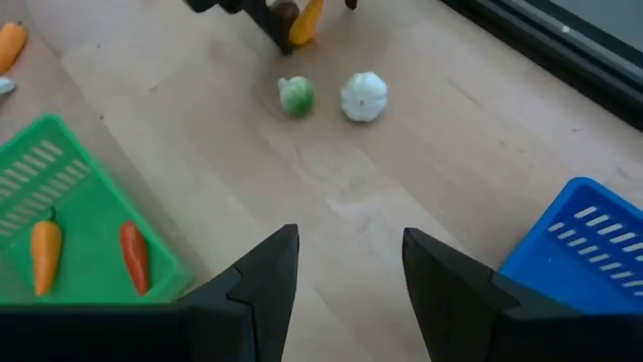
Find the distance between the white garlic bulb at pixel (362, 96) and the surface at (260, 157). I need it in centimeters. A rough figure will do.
Looks like 9 cm.
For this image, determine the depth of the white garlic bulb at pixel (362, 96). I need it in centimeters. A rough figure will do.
Roughly 24 cm.
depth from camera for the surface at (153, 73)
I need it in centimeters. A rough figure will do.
It's 30 cm away.
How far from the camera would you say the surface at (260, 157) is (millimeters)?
I'd say 256 mm.
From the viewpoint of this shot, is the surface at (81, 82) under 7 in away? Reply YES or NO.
NO.
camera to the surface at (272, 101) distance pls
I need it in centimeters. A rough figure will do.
I'd say 27 cm.
